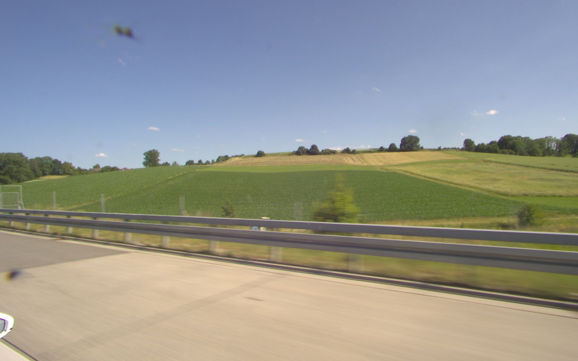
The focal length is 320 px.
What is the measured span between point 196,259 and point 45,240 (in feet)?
23.4

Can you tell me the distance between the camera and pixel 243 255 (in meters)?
8.05

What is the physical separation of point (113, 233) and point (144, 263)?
677cm

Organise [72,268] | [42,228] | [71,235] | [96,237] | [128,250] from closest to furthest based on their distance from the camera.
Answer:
[72,268] < [128,250] < [96,237] < [71,235] < [42,228]

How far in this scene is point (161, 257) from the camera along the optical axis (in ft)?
26.3

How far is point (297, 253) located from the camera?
27.1ft

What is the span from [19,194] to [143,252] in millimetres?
18635

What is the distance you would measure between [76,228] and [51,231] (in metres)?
0.88

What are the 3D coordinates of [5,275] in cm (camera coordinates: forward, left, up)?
(638, 552, -178)

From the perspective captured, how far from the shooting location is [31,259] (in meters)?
7.83

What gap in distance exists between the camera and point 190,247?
9.25 meters

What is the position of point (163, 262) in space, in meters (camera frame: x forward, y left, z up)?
(7.42, 2.88, -1.82)

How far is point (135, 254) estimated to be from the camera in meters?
8.53

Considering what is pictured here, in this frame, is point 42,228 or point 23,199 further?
point 23,199

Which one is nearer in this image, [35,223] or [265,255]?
[265,255]

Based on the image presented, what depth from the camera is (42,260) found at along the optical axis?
300 inches

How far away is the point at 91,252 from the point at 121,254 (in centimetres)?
103

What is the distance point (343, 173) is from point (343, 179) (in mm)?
268

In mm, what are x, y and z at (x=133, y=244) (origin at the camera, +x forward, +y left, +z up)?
(10092, 4840, -1925)

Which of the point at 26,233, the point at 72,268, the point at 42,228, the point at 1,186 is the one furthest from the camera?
the point at 1,186

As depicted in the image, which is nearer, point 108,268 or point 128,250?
point 108,268

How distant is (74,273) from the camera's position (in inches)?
254

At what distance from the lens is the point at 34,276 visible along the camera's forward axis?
6153 mm
